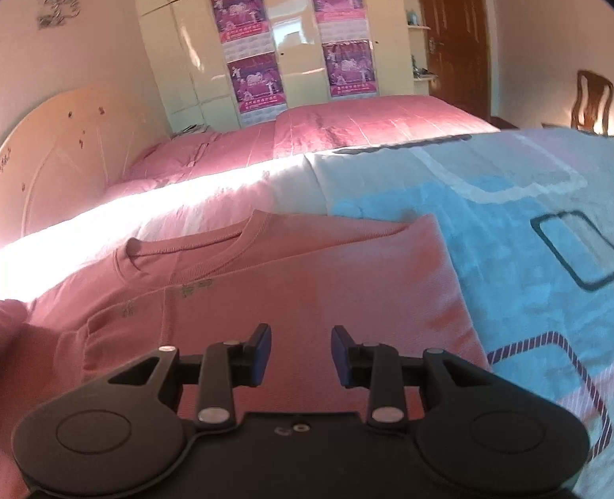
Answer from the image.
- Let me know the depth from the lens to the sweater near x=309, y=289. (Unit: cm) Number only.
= 24.6
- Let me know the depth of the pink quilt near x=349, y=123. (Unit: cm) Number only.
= 129.0
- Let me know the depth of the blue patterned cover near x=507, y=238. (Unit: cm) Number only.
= 24.5
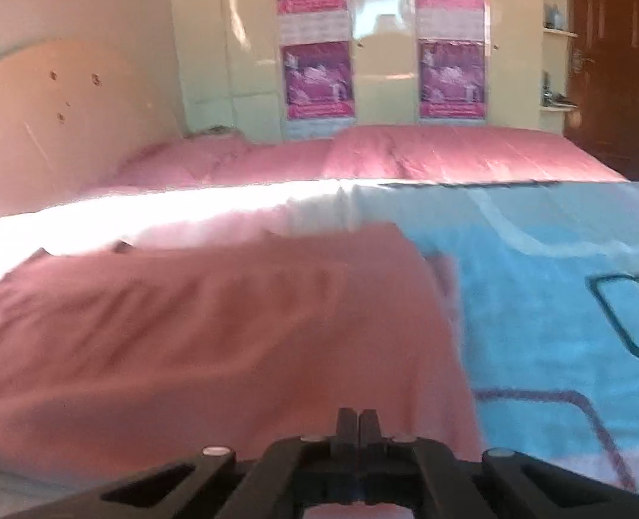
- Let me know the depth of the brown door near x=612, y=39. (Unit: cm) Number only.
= 248.2
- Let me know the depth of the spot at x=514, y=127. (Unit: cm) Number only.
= 248.4
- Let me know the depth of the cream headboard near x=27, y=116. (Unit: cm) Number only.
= 122.0
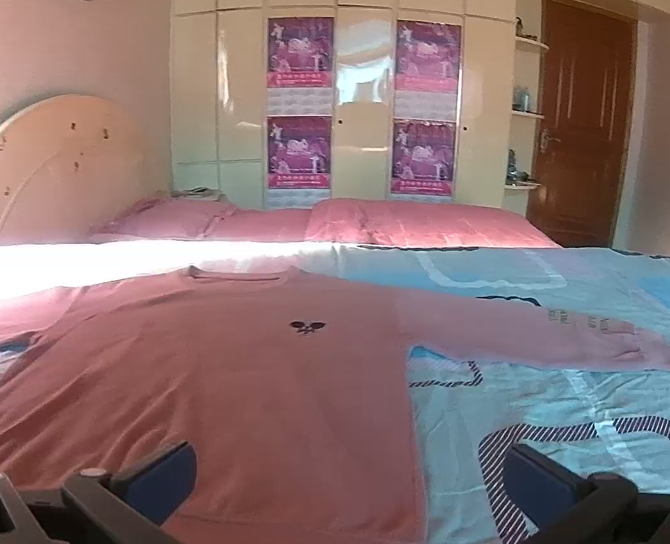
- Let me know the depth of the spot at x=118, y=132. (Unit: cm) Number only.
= 204.1
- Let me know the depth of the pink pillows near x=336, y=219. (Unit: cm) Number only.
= 204.0
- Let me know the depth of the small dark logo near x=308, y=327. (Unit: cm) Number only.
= 63.5
